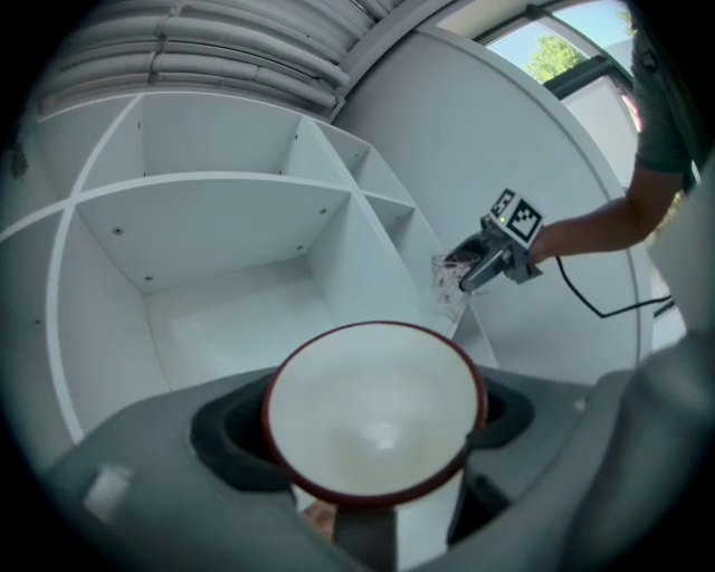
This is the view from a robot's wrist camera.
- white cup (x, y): (374, 413)
